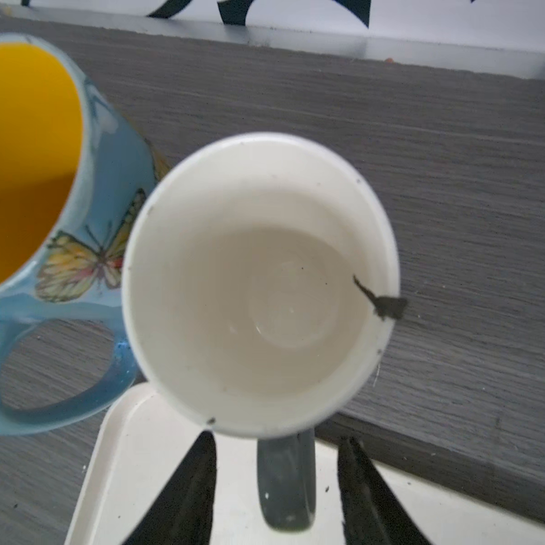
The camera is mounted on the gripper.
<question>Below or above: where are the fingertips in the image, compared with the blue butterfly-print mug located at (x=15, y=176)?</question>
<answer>Below.</answer>
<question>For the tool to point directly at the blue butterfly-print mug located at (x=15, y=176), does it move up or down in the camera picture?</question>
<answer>Up.</answer>
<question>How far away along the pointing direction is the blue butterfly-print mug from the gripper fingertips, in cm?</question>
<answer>6 cm.</answer>
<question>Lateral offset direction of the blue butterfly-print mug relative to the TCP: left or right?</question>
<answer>Left.</answer>
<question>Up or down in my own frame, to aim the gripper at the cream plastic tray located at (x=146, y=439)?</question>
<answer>Down.</answer>
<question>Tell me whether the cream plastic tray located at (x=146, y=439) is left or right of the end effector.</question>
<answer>Left.</answer>
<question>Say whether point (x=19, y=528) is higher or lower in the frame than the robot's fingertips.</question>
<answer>Lower.</answer>
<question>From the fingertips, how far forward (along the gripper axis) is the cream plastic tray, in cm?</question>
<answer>6 cm.</answer>
